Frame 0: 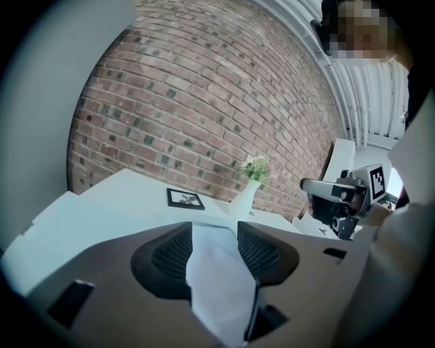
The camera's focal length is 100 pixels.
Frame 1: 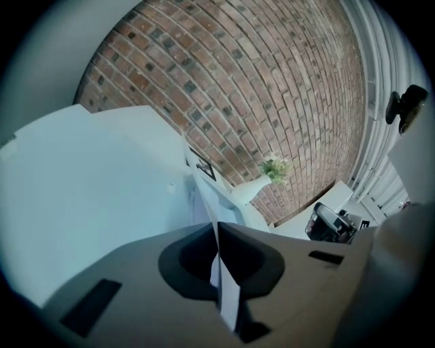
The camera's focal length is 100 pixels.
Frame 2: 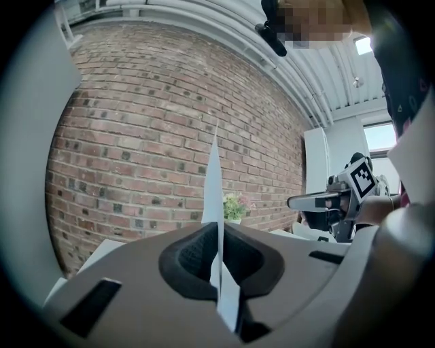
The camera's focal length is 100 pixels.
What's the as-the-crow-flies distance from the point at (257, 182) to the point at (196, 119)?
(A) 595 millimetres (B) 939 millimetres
(A)
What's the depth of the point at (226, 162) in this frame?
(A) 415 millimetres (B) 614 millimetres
(B)
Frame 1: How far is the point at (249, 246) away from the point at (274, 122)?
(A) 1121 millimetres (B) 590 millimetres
(B)
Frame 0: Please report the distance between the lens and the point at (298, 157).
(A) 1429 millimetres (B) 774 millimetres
(B)
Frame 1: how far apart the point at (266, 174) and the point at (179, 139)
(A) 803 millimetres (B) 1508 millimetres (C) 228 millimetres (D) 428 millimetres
(D)
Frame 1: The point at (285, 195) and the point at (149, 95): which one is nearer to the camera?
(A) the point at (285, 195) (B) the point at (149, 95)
(B)
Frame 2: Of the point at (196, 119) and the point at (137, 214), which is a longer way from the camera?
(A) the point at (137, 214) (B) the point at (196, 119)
(B)
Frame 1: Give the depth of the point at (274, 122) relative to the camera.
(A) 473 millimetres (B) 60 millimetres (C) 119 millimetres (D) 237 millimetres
(A)
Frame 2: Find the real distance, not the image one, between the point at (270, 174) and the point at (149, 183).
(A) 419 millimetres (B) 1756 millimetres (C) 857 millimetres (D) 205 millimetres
(C)
